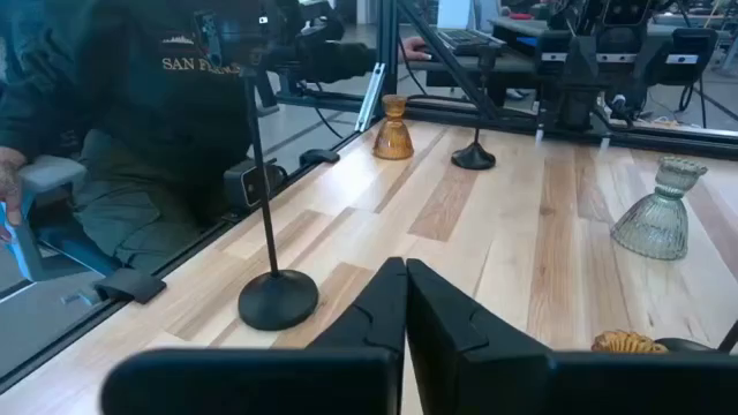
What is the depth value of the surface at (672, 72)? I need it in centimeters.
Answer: 43.4 cm
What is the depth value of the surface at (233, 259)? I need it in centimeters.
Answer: 37.4 cm
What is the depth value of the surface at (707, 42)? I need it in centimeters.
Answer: 41.4 cm
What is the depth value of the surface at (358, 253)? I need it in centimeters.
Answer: 38.6 cm
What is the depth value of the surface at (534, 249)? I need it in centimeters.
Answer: 39.0 cm
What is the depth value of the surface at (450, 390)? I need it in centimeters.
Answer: 6.4 cm
